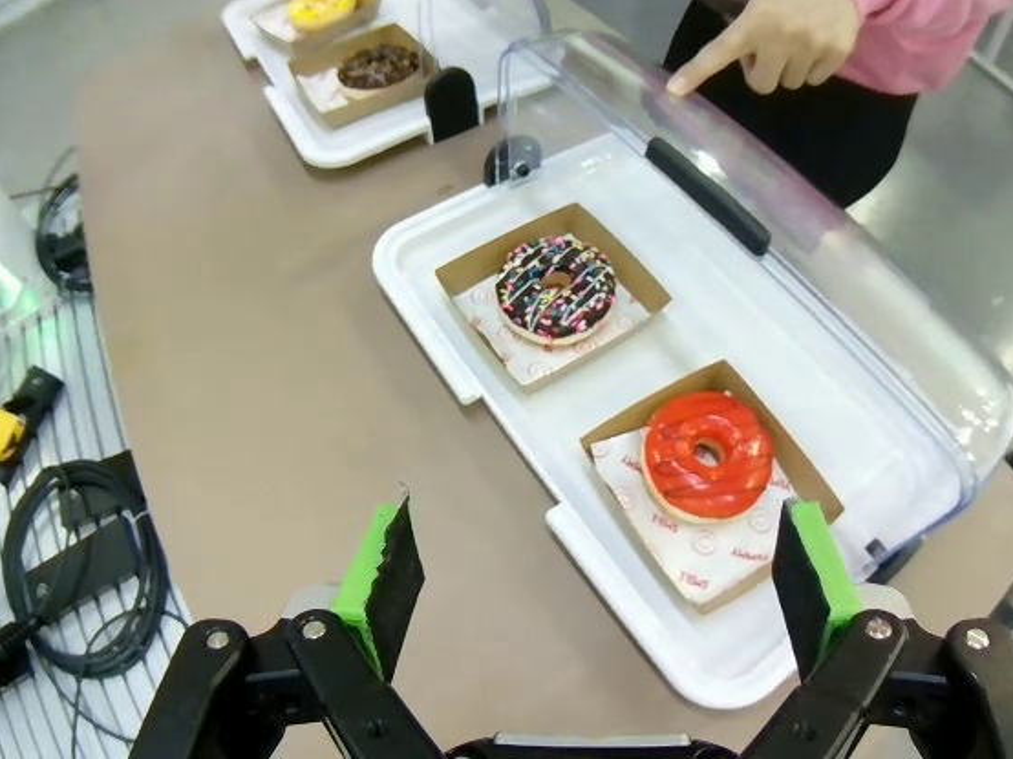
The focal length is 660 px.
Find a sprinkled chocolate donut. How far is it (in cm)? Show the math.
Position in the image: (554, 284)
Edges: (504, 263), (606, 314)
Span in the image = √((606 - 504)² + (314 - 263)²) = 114 px
True span ≈ 8.9 cm
Distance from the camera = focal length × true span / span in the image = 660 × 8.9 / 114 = 51.5 cm
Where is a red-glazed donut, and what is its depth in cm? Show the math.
Position in the image: (717, 485)
Edges: (644, 456), (772, 456)
Span in the image = 772 - 644 = 128 px
True span ≈ 8.9 cm
Distance from the camera = focal length × true span / span in the image = 660 × 8.9 / 128 = 45.9 cm
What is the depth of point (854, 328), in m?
0.310
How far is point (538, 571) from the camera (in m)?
0.423
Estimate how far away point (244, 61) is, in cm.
72.7
